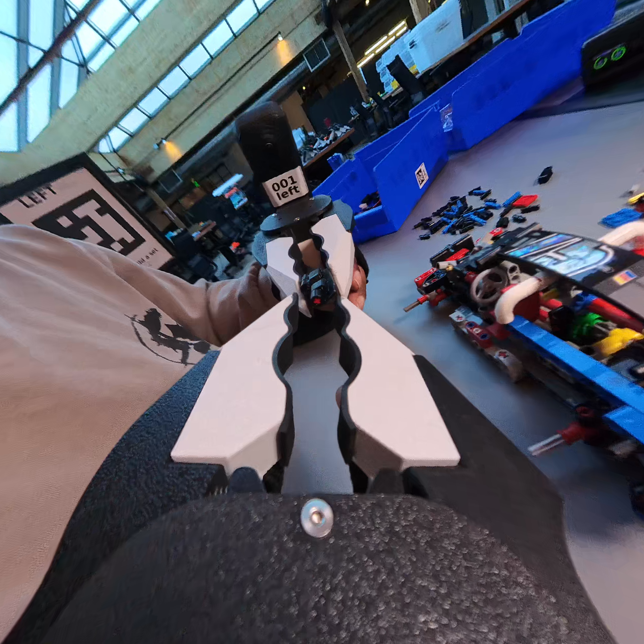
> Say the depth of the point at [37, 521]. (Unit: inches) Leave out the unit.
5.7
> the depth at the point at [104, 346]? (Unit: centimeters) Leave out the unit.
23.2
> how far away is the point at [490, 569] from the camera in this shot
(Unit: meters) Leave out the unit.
0.044
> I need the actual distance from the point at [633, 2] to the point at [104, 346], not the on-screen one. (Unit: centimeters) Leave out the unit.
600.6
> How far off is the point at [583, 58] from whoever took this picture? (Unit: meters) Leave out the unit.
0.424
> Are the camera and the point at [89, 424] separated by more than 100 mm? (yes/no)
Yes
